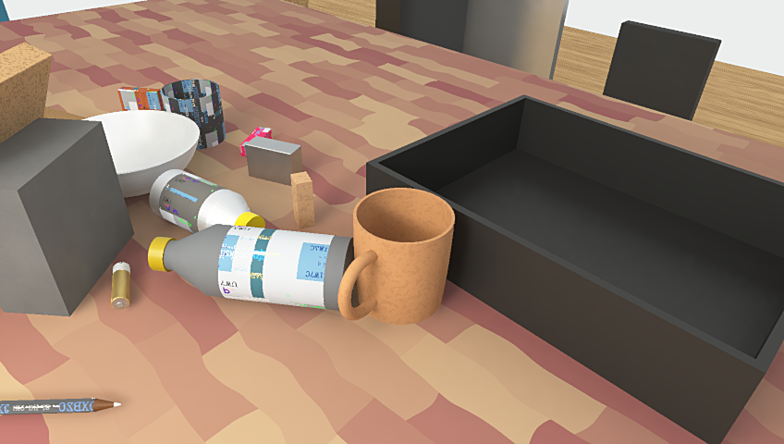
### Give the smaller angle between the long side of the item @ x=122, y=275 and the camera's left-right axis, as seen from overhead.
~69°

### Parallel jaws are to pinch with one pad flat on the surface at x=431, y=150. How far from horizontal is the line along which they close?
~0°

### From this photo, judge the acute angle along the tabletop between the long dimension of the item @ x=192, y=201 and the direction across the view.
~32°

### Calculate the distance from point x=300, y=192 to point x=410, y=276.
~0.175 metres

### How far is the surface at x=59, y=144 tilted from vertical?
~90°

